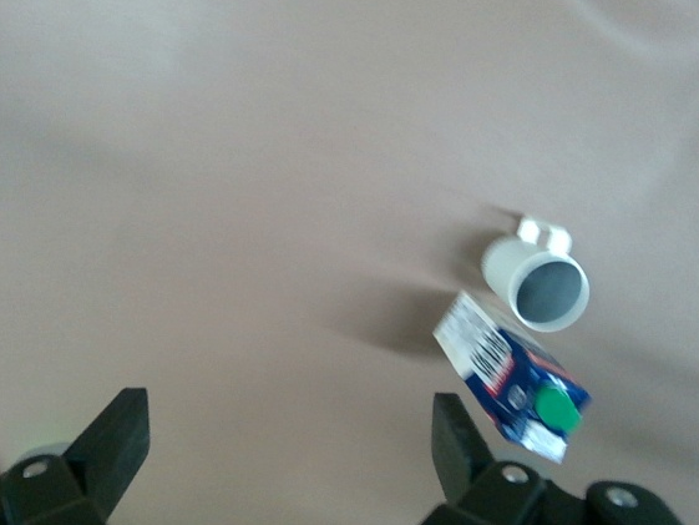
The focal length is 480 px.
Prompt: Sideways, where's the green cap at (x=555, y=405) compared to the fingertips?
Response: Estimate: 8.2 inches to the right.

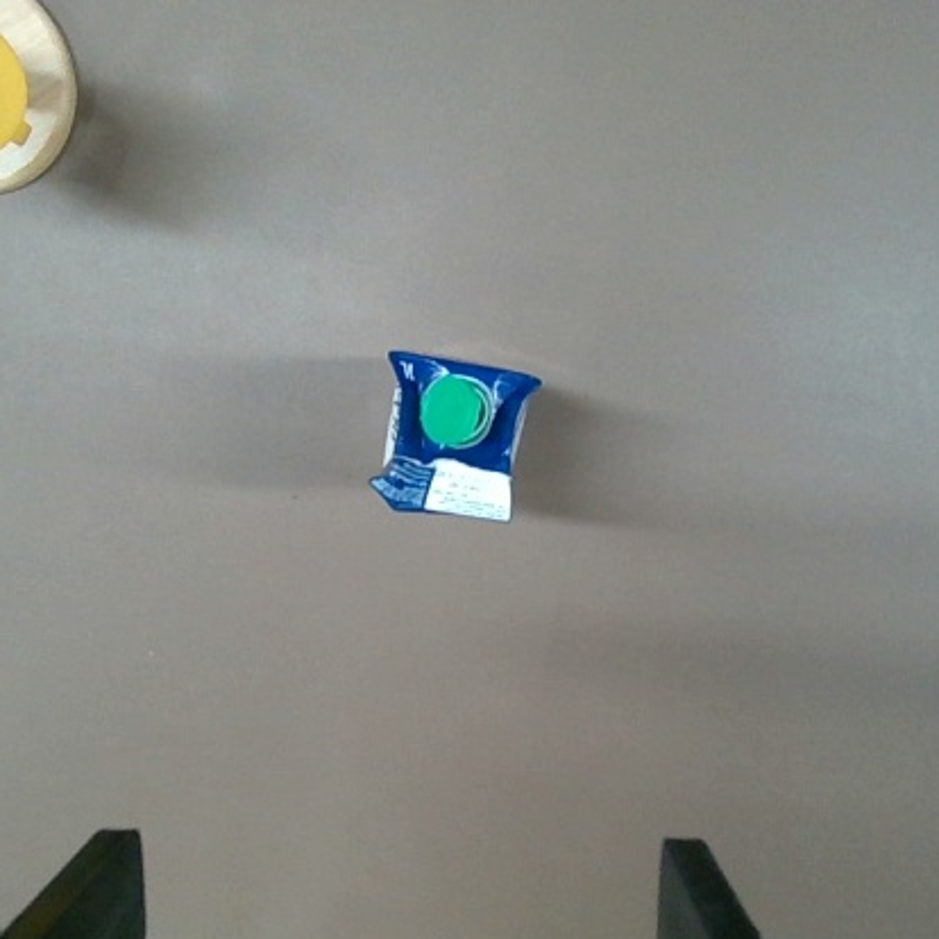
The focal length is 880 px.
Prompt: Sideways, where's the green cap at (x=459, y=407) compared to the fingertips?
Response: Estimate: 0.4 inches to the right.

